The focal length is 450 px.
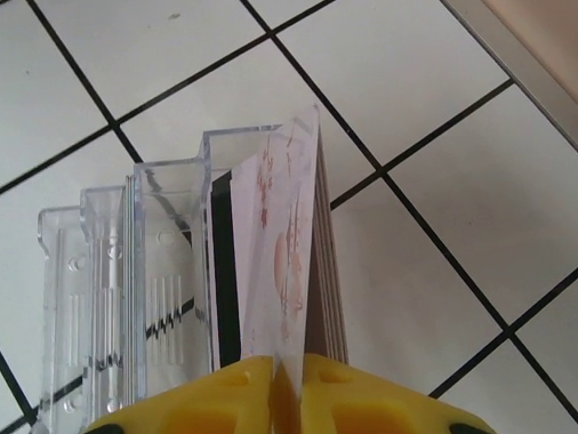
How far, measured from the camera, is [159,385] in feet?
0.652

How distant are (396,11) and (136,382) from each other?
24.1cm

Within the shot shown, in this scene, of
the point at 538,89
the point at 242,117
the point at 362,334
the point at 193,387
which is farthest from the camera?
the point at 538,89

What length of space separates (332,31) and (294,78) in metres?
0.038

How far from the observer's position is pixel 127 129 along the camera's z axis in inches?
9.03

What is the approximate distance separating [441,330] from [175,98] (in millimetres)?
178

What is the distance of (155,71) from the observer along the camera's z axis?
239 millimetres

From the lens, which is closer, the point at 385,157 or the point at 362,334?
the point at 362,334

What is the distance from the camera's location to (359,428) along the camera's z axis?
70 mm

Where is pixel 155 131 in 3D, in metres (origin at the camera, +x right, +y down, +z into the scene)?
(-0.069, -0.044, 0.231)

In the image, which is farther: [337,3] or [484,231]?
[337,3]

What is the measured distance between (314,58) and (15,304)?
0.196 metres

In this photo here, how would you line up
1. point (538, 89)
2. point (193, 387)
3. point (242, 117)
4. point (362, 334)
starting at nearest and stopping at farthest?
point (193, 387), point (362, 334), point (242, 117), point (538, 89)

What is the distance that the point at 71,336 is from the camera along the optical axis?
0.660ft

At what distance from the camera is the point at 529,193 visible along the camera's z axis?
0.241 meters

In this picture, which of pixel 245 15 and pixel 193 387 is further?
pixel 245 15

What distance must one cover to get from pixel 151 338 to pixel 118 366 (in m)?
0.018

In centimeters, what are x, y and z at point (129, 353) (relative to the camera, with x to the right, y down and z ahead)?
(-7.2, 6.2, 20.1)

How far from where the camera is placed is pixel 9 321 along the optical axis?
0.201 m

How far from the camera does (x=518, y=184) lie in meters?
0.241

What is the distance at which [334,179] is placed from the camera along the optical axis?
232mm

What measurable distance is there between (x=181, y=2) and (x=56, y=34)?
0.070 metres

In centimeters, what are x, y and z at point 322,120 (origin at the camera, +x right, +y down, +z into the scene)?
(1.8, -5.1, 24.0)
